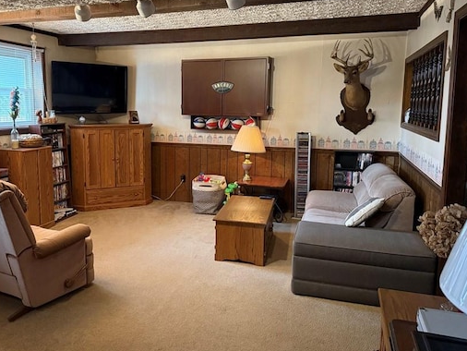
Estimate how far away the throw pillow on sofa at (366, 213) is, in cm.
317.8
